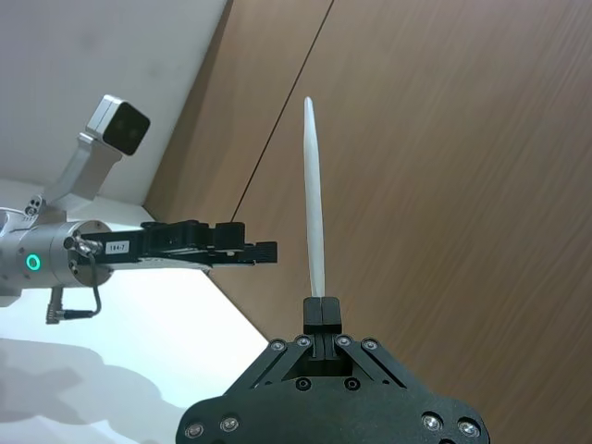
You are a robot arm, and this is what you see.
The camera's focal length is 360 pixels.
1. Estimate the camera's range to pixel (486,392). I need it in millimetres. Answer in JSON.
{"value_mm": 435}
2. Which has more distance from the camera: pixel (422,256) or pixel (264,109)? Answer in JSON.
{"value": "pixel (264,109)"}
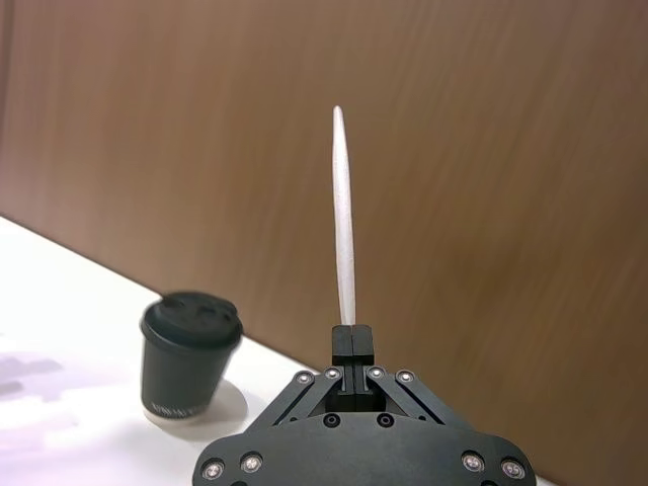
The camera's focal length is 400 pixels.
3. Estimate the camera's range to pixel (56,420). I need it in millimetres. Answer in JSON.
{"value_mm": 330}
